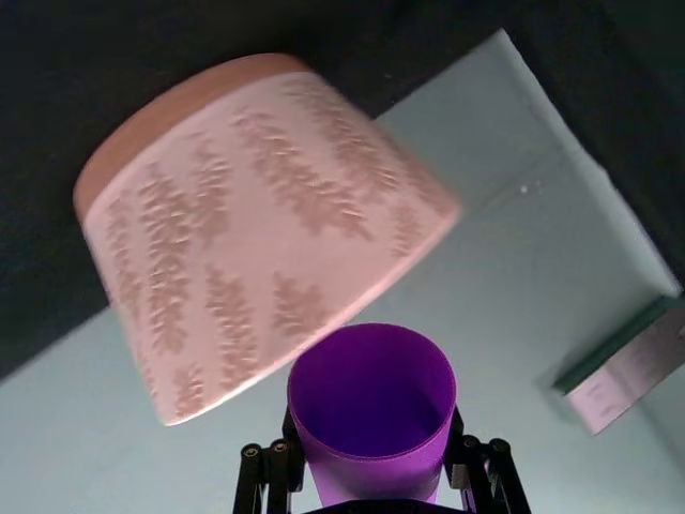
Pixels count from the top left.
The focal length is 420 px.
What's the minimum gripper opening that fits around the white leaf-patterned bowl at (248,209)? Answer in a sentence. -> The physical width of the white leaf-patterned bowl at (248,209) comes out to 9.7cm.
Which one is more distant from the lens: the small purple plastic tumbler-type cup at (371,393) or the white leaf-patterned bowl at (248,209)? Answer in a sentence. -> Given the small purple plastic tumbler-type cup at (371,393) and the white leaf-patterned bowl at (248,209), the farther one from the lens is the small purple plastic tumbler-type cup.
